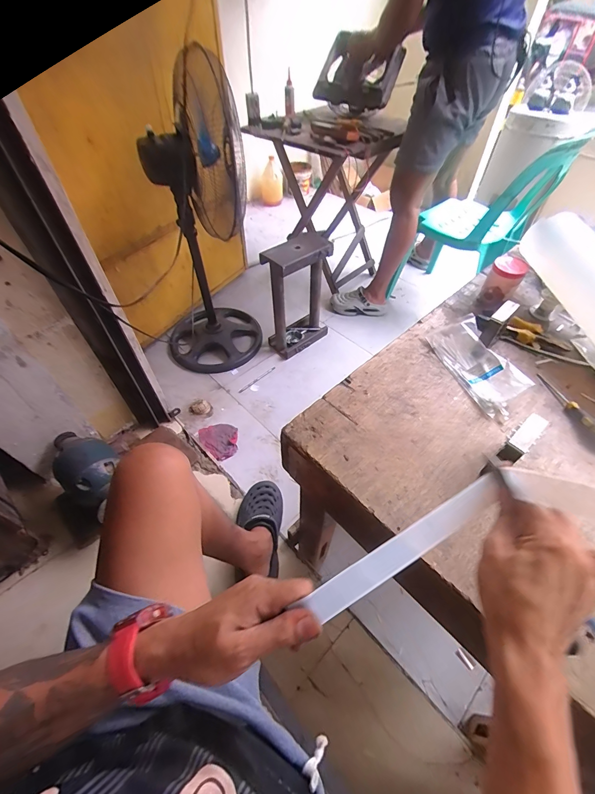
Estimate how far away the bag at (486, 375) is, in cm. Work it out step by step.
Opposite edges: (430, 333), (507, 419)
Actual size: about 19.1 cm
Apparent size = sqrt((507 - 430)^2 + (419 - 333)^2) = 115 px
Focal length: about 330 px
Distance from the camera = focal length * actual size / apparent size = 330 * 19.1 / 115 = 54.8 cm
